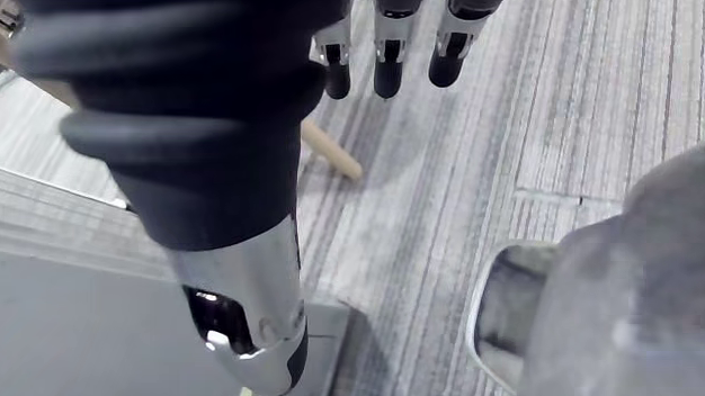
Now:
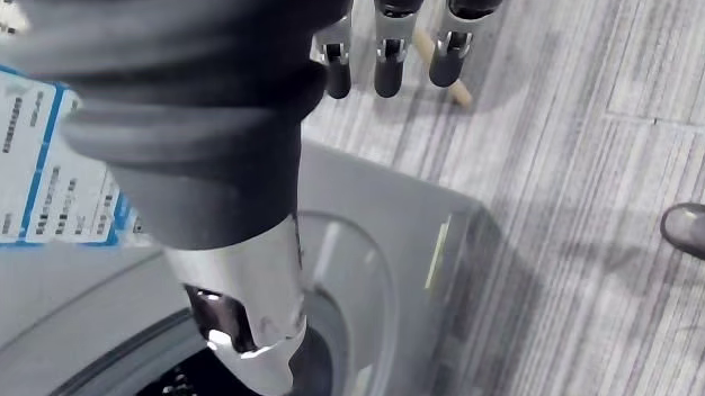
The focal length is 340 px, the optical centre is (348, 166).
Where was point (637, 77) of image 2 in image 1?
[550, 142]
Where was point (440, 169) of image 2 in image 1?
[322, 264]
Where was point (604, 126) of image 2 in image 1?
[514, 207]
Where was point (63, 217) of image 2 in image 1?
out of view
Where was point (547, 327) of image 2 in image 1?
out of view
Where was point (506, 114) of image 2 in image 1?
[399, 190]
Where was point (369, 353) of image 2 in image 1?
out of view
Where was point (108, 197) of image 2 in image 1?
out of view
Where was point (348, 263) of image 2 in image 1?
out of view
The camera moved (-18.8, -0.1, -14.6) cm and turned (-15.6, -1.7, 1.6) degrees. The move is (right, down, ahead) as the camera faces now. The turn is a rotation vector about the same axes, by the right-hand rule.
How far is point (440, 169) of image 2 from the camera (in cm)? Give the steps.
Match in image 1: (322, 264)
Lens distortion: small
With the camera's turn undone = (322, 264) rotated by (15.6, 1.7, -1.6) degrees = (334, 169)
Disparity in x = 334 - 440 = -106 px
Pixels from centre = 334 - 348 = -14 px
Depth = (focal length * move right - pixels from centre * move ahead) / disparity = (340 * (-18.8) - (-14) * (-14.6)) / (-106) = (-6392 - 204.4) / (-106) = -6596.4 / (-106) = 62.2 cm
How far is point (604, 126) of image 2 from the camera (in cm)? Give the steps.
Match in image 1: (514, 207)
Lens distortion: small
With the camera's turn undone = (514, 207) rotated by (15.6, 1.7, -1.6) degrees = (528, 109)
Disparity in x = 528 - 604 = -76 px
Pixels from centre = 528 - 348 = 180 px
Depth = (focal length * move right - pixels from centre * move ahead) / disparity = (340 * (-18.8) - 180 * (-14.6)) / (-76) = (-6392 - (-2628)) / (-76) = -3764 / (-76) = 49.5 cm
